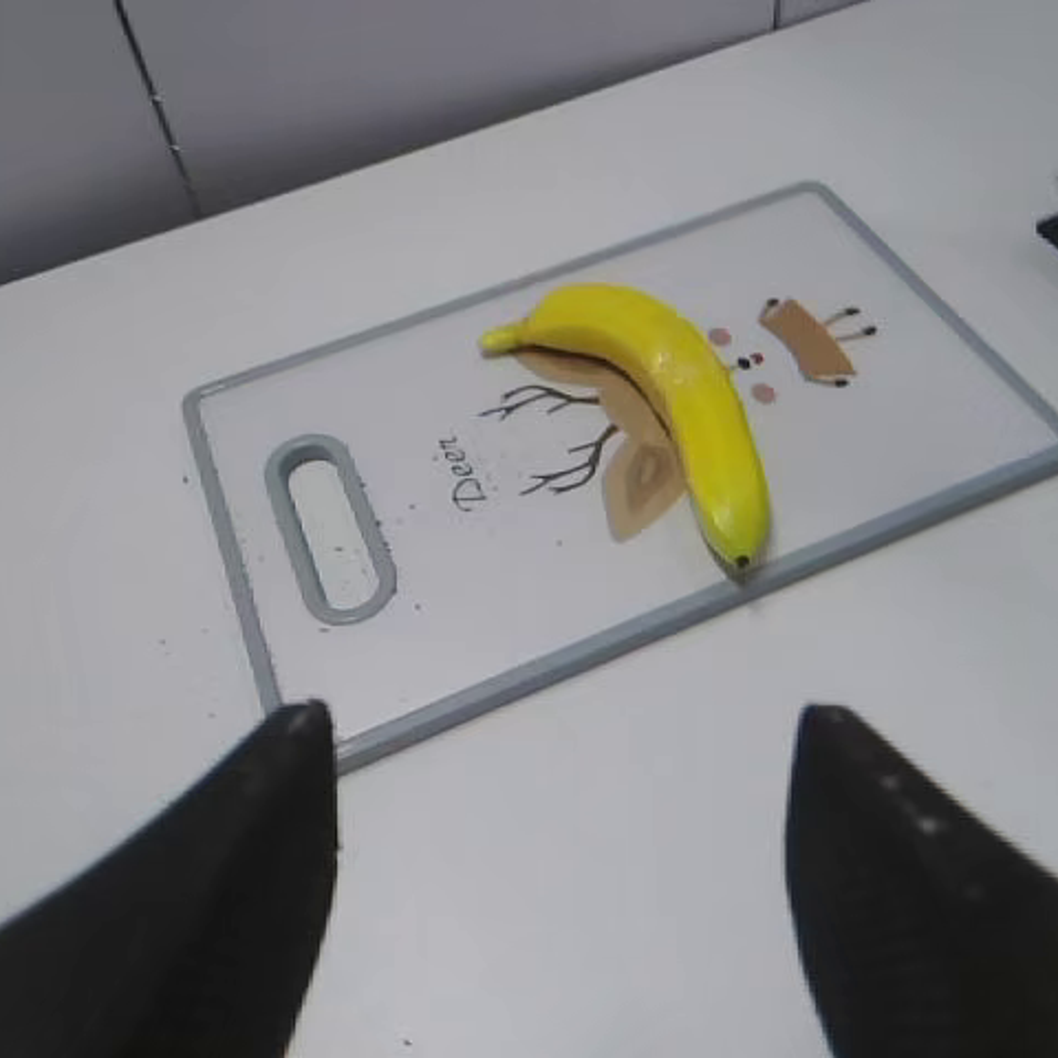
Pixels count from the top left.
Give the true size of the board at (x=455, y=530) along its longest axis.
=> The overall length of the board at (x=455, y=530) works out to 365mm.
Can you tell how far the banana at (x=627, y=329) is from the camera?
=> The camera is separated from the banana at (x=627, y=329) by 500mm.
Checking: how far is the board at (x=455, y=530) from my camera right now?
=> Relative to the camera, the board at (x=455, y=530) sits at a depth of 476mm.
